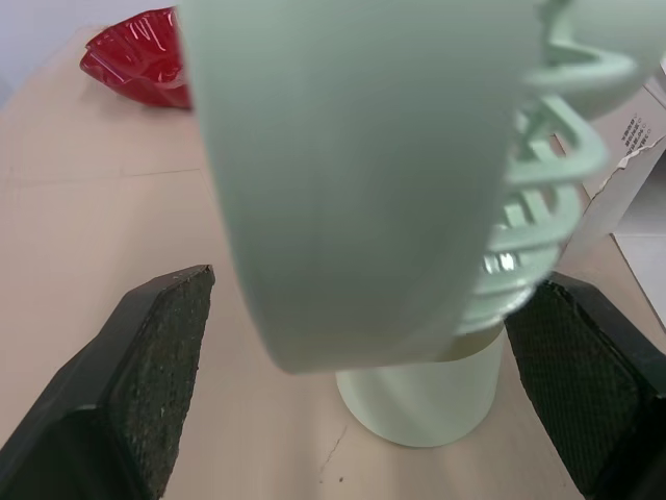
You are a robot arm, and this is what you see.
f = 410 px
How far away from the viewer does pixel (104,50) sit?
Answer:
43.6 centimetres
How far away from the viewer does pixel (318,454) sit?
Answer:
18.2 centimetres
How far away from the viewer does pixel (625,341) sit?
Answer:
6.4 centimetres
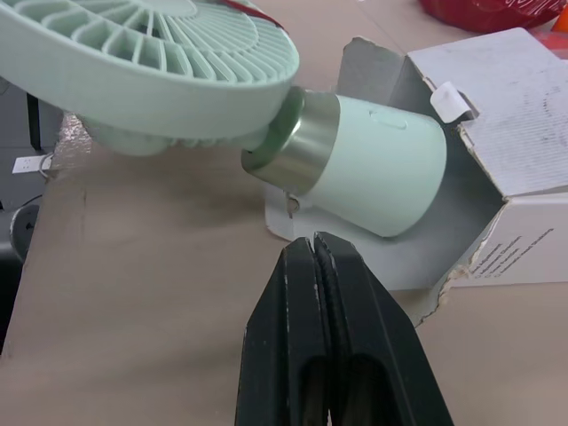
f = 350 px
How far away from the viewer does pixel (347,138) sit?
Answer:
17.3 centimetres
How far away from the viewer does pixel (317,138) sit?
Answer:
16.9 centimetres
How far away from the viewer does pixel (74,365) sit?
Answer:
16.8 centimetres
